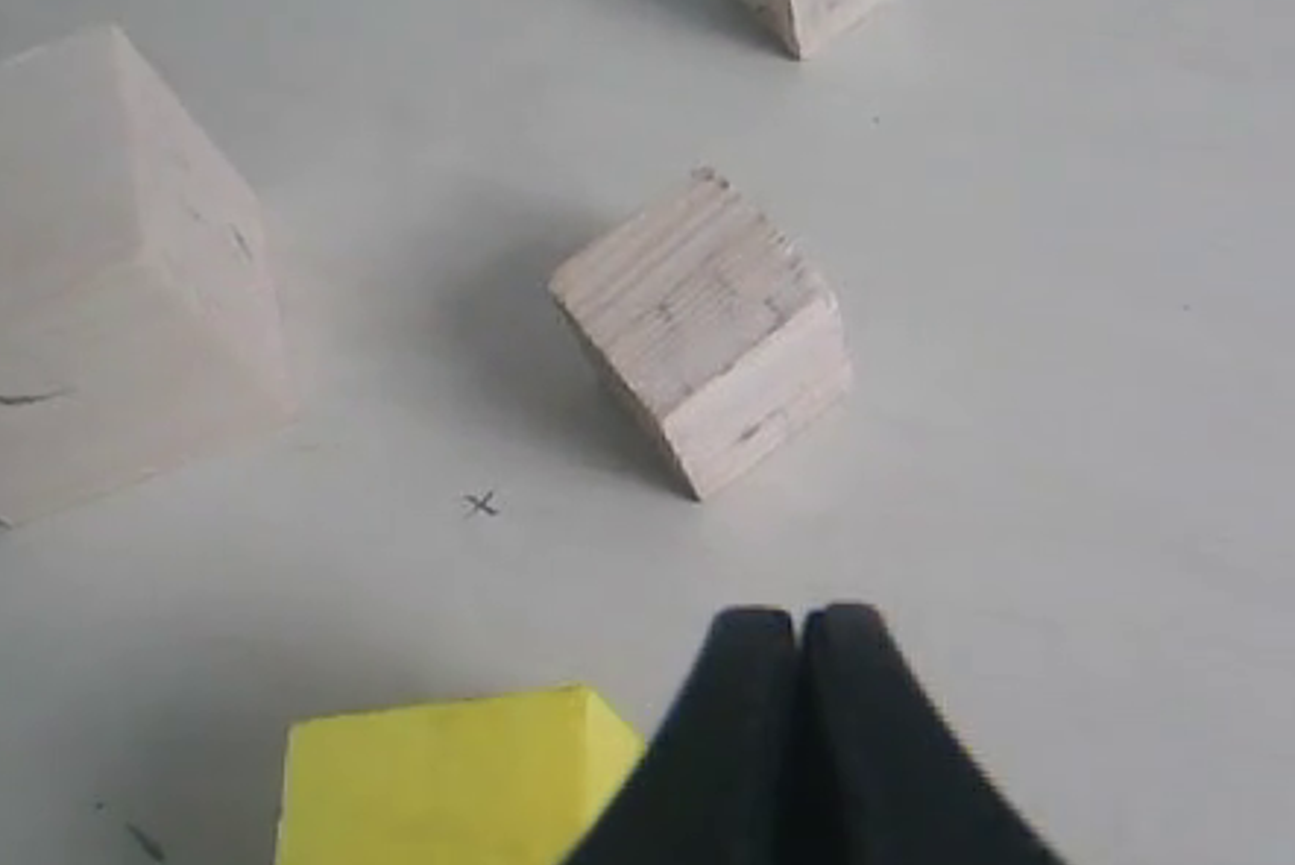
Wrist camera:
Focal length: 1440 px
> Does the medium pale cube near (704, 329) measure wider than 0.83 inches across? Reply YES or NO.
YES.
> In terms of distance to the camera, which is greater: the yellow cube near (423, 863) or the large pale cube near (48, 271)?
large pale cube
